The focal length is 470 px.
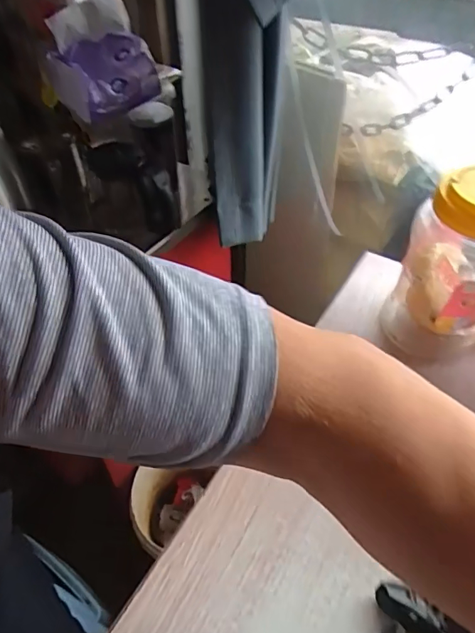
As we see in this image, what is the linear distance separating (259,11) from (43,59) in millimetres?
313

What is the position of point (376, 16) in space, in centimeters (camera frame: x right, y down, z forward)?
(21.5, -46.6, 74.7)

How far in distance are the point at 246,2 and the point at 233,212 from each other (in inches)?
10.50

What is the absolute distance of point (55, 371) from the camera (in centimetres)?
18.6

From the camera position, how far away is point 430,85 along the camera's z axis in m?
0.838

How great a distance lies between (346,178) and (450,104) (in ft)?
0.787

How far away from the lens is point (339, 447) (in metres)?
0.201

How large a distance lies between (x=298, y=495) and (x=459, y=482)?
0.217m

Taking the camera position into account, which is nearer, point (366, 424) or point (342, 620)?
point (366, 424)

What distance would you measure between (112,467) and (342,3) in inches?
34.03

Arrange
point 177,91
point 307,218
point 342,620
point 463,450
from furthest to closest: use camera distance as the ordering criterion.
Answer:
point 307,218 → point 177,91 → point 342,620 → point 463,450

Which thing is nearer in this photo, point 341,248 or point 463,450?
point 463,450

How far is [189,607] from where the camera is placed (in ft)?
1.072

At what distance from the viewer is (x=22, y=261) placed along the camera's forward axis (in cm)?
18.3

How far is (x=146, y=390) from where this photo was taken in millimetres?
192

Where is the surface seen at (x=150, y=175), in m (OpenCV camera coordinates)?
(-0.112, -0.180, 0.608)

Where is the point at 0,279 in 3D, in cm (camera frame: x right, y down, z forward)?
(-8.9, -1.4, 17.7)

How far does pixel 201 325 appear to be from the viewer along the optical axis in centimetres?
20.5

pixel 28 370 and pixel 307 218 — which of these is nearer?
pixel 28 370

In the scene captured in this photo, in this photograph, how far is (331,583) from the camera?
0.336 m

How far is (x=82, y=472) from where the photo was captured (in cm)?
87.6

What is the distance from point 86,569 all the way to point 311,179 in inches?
34.13

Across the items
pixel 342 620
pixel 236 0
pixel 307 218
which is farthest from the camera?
pixel 307 218
